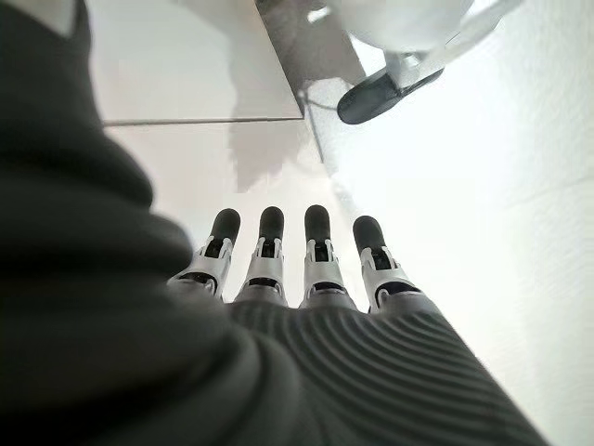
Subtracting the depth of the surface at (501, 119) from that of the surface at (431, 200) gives 83 mm.
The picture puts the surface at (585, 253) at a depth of 559 mm.
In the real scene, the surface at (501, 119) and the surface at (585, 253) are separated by 300 mm, point to point.
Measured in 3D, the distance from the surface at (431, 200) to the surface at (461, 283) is 207 mm.
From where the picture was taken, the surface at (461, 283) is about 659 mm away.
